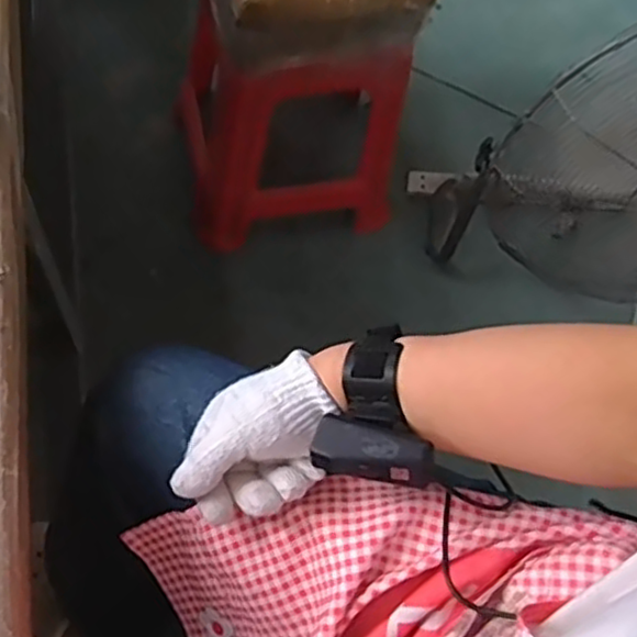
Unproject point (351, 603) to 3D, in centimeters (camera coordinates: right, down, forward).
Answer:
(1.9, 18.2, 48.5)

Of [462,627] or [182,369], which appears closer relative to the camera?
[462,627]

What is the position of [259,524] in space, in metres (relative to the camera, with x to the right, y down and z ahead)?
(-0.043, 0.145, 0.525)

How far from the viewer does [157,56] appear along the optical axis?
5.057 ft

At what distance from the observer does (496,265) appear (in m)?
1.407

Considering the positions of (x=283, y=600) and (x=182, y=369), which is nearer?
(x=283, y=600)

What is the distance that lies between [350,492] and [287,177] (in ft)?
3.435

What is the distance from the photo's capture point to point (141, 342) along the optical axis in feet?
4.259

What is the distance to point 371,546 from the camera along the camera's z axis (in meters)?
0.489

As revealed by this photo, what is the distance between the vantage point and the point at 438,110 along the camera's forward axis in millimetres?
1609

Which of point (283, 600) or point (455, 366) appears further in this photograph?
point (283, 600)

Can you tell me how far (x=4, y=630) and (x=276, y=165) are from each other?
45.99 inches

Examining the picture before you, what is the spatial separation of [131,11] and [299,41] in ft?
2.458

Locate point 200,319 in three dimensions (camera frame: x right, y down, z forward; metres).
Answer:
(-0.219, 0.001, 1.345)

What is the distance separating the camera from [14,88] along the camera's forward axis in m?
0.567

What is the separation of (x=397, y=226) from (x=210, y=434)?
100.2cm

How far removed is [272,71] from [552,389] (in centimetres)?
74.1

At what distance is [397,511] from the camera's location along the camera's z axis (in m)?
0.503

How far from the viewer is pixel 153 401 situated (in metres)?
0.557

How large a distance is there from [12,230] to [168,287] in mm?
820

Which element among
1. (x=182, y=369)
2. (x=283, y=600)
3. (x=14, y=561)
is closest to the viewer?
(x=14, y=561)

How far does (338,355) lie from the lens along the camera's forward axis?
19.28 inches

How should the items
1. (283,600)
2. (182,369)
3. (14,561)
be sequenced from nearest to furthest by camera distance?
(14,561)
(283,600)
(182,369)
